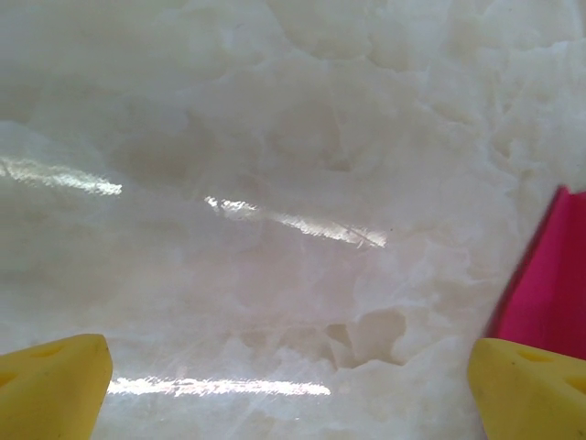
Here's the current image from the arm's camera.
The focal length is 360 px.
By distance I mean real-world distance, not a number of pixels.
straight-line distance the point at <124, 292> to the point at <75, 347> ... 4 centimeters.
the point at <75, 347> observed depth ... 8 centimeters.
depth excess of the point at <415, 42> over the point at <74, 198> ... 3 centimeters.
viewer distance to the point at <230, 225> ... 13 centimeters.
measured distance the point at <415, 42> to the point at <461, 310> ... 12 centimeters.
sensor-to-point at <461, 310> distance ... 17 centimeters.
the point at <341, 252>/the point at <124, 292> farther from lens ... The point at <341, 252>.
